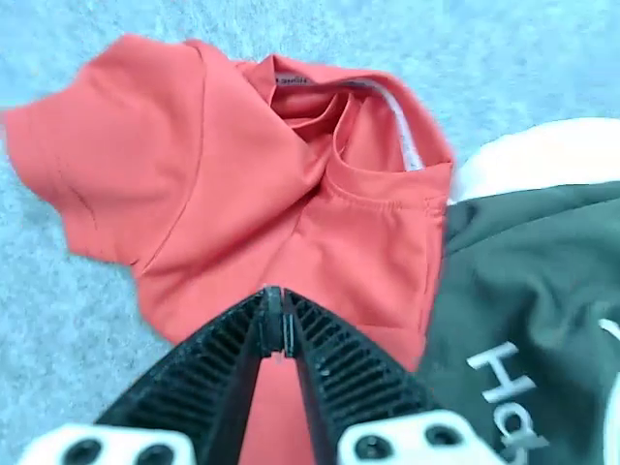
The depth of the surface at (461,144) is 23.0 centimeters.
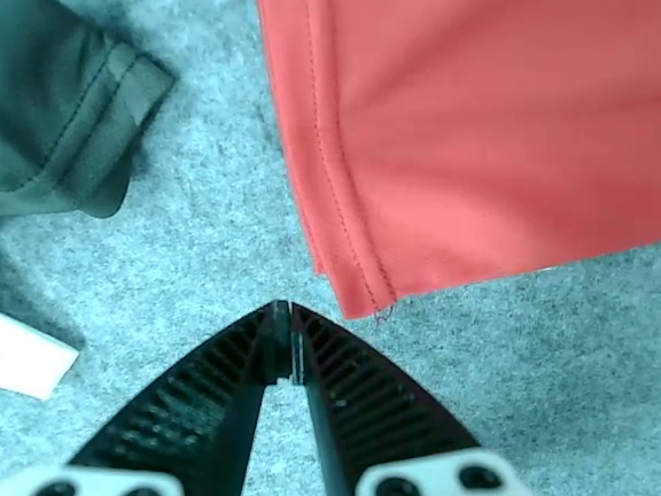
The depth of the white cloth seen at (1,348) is 18.1 centimeters.
